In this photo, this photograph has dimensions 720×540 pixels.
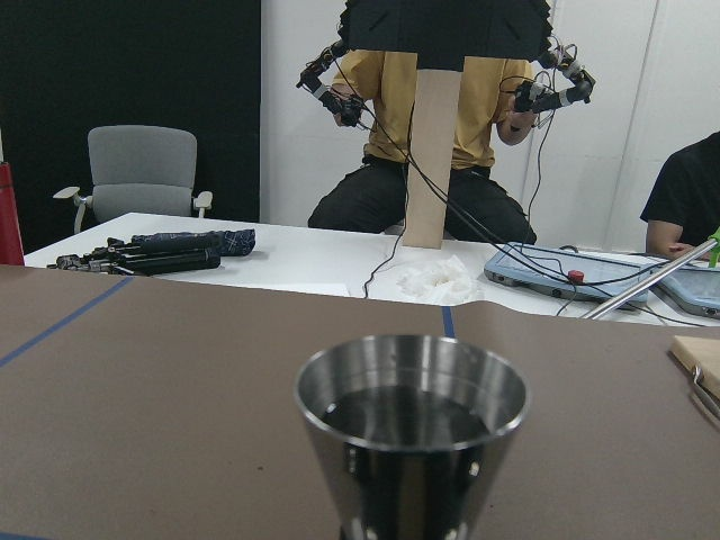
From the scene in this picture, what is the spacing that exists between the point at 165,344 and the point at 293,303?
0.527 ft

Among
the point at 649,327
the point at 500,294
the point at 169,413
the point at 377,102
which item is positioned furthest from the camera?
the point at 377,102

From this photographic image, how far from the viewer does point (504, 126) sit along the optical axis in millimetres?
1542

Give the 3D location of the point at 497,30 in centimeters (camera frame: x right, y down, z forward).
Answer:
(28.1, -49.7, 107.2)

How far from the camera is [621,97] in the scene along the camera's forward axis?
2.283m

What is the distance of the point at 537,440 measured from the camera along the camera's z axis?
0.403m

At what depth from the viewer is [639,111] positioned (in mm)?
2290

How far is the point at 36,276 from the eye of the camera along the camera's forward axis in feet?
2.140

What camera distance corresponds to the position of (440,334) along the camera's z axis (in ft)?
1.860

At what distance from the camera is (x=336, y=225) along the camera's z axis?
139.4cm

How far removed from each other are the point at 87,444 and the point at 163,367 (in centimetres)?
11.0

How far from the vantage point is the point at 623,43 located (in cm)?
221.1

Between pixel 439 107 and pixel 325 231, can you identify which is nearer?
pixel 439 107

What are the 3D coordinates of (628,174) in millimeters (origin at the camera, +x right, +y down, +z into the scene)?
(1219, -447, 2380)

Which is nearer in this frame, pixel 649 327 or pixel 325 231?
pixel 649 327

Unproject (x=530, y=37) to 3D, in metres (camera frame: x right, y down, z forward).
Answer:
(0.349, -0.484, 1.074)

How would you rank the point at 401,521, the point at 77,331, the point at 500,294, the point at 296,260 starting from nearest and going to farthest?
the point at 401,521, the point at 77,331, the point at 500,294, the point at 296,260

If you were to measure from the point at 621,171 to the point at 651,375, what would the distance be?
214.9cm

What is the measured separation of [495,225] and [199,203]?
1284 mm

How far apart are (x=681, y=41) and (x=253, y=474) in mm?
2580

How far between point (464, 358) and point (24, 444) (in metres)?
0.316

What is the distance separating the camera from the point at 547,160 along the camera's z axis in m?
2.391
